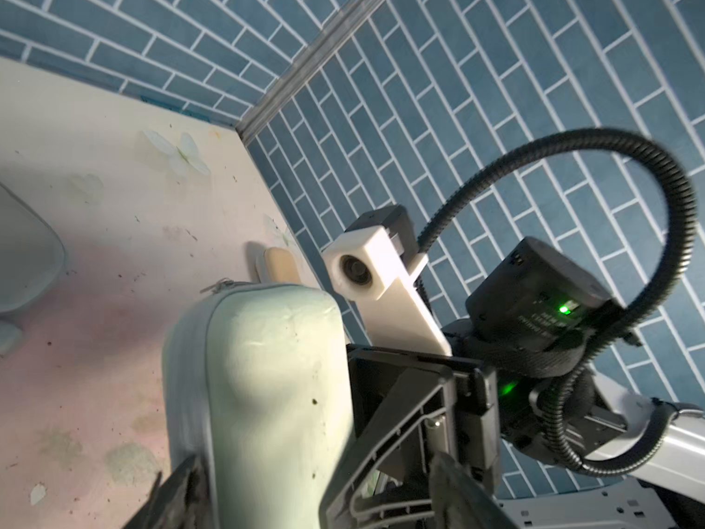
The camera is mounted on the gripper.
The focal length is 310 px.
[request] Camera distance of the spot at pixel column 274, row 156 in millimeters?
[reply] 747
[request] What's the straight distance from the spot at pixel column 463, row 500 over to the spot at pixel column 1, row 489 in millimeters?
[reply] 296
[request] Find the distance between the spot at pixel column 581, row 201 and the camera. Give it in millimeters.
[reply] 591
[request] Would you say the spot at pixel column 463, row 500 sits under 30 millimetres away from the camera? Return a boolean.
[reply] false
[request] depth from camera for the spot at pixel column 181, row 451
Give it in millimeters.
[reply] 88
